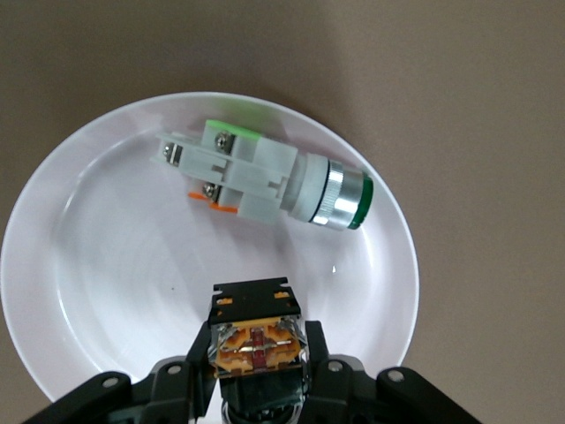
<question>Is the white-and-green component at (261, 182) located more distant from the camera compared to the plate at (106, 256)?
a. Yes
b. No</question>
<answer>b</answer>
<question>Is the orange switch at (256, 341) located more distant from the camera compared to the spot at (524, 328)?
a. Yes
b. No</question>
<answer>b</answer>
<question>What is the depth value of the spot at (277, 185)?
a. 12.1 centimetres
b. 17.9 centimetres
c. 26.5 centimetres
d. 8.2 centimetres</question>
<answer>a</answer>
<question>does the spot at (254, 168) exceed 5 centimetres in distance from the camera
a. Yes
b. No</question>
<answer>a</answer>
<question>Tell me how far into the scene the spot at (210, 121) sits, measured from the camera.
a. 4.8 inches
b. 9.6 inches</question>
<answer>a</answer>
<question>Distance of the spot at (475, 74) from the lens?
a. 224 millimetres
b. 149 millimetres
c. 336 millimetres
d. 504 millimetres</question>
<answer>b</answer>
